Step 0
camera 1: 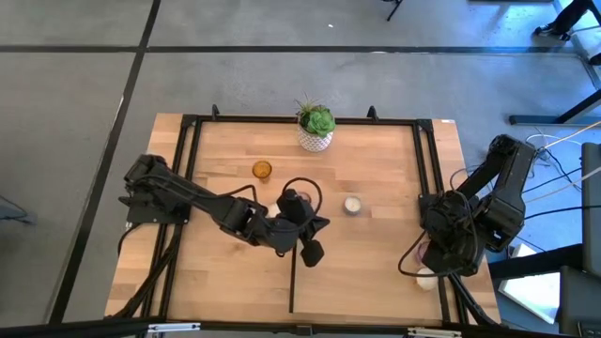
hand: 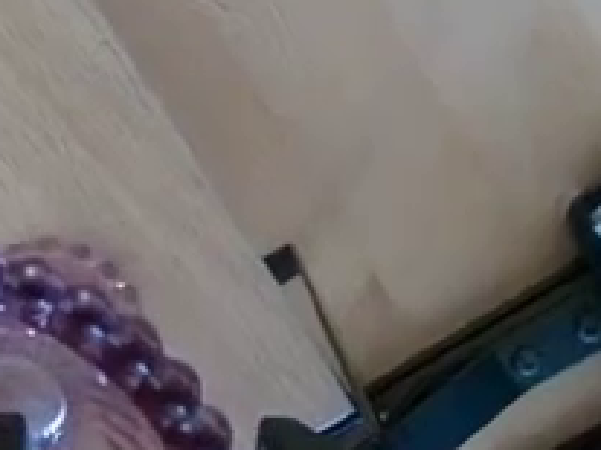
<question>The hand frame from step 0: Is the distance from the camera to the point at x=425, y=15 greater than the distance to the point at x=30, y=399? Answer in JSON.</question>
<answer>{"result": true}</answer>
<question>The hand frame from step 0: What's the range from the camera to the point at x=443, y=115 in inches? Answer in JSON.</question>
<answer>{"result_in": 12.9}</answer>
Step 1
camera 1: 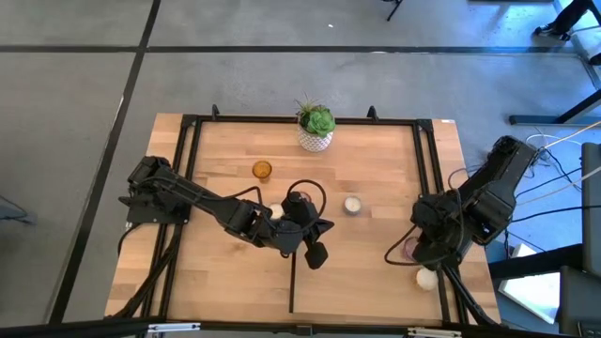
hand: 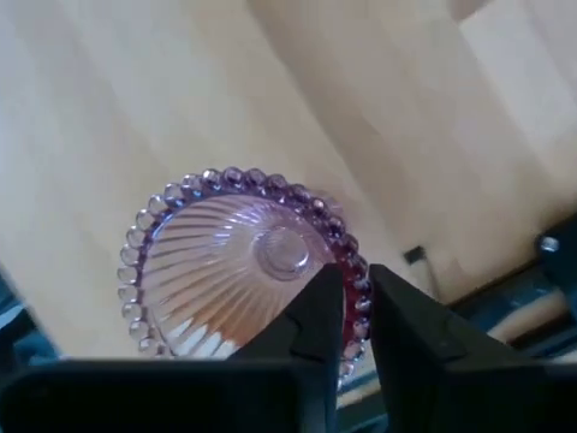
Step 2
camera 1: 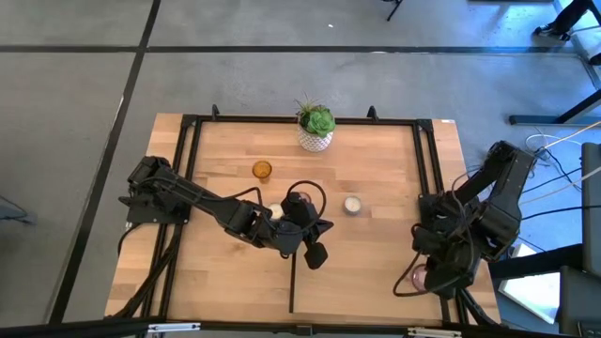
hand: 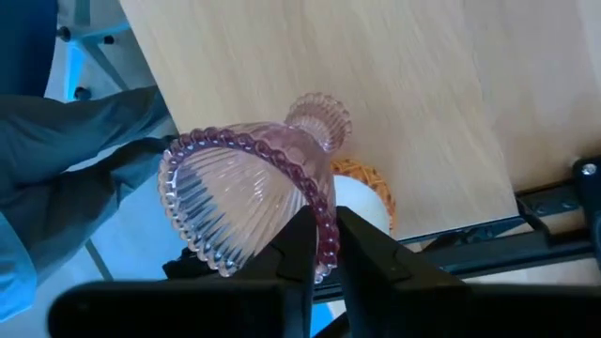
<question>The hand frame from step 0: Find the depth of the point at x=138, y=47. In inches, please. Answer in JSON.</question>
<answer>{"result_in": 12.3}</answer>
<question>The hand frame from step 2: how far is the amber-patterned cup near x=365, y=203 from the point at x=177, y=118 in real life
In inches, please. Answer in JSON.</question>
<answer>{"result_in": 5.8}</answer>
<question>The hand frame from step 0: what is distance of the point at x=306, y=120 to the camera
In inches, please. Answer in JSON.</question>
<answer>{"result_in": 12.7}</answer>
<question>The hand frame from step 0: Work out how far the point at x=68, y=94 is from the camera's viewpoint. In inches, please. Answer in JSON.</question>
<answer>{"result_in": 6.7}</answer>
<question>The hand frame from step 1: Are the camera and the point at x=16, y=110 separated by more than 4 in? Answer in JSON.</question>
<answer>{"result": true}</answer>
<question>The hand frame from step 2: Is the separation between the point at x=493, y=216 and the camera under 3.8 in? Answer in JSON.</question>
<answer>{"result": false}</answer>
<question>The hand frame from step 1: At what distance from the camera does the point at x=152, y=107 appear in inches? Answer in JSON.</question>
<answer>{"result_in": 7.6}</answer>
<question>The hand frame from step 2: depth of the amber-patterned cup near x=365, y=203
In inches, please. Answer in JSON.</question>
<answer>{"result_in": 6.4}</answer>
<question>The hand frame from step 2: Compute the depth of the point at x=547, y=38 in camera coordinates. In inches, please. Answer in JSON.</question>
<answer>{"result_in": 10.4}</answer>
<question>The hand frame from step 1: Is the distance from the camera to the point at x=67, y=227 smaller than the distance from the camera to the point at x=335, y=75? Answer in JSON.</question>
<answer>{"result": true}</answer>
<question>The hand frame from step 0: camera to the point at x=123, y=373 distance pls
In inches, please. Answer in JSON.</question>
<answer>{"result_in": 4.6}</answer>
